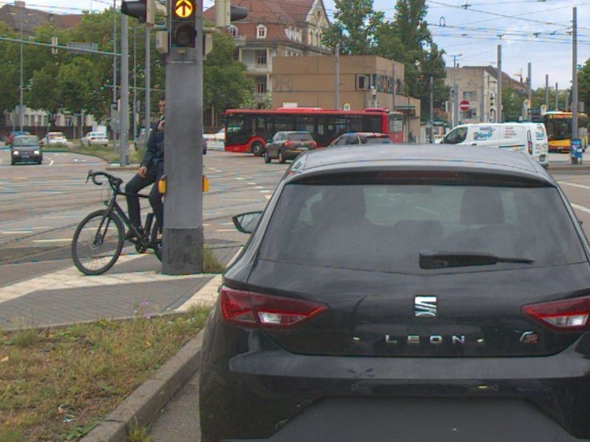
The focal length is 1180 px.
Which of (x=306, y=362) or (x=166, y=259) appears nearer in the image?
(x=306, y=362)

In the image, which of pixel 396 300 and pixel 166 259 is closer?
pixel 396 300

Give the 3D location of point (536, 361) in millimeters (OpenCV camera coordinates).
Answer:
(870, 486, 4261)

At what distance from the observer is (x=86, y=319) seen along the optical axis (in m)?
10.1

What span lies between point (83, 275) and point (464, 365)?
31.7 ft

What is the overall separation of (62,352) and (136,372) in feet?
3.09

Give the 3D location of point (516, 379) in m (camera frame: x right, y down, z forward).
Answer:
(0.76, 0.52, 4.06)

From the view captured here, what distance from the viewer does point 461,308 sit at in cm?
416

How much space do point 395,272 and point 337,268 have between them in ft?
0.78

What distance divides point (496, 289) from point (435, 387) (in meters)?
0.39

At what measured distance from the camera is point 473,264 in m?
4.32

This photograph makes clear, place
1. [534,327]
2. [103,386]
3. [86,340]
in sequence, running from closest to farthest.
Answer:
[534,327], [103,386], [86,340]

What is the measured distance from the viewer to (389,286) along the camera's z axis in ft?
13.5

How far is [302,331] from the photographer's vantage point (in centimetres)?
426

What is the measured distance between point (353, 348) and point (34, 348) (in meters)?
4.53

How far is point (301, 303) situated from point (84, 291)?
7.88m

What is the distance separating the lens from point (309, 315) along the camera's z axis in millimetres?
4270

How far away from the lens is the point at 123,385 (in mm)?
6887

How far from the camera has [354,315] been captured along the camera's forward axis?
423 centimetres

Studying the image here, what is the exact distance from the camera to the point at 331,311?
4234 mm

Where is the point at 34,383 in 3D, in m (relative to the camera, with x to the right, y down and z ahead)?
(-1.45, 0.86, 6.94)

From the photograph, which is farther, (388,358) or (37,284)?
(37,284)

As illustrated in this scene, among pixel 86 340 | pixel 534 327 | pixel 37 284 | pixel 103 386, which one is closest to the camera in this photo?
pixel 534 327
